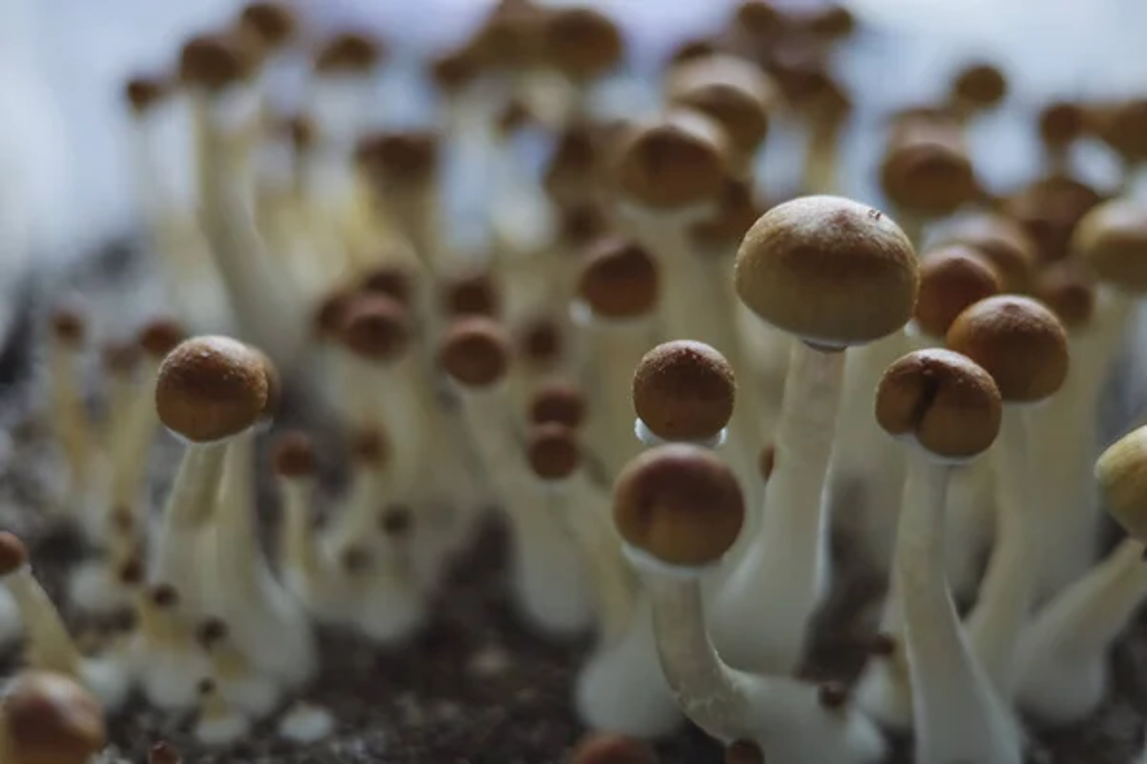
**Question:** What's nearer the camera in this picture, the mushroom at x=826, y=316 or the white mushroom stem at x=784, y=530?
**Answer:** The mushroom.

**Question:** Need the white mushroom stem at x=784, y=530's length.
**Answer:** ~0.048 m.

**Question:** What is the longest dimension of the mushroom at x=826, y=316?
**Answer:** ~0.063 m.

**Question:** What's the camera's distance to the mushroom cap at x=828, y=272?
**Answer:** ~0.271 m.

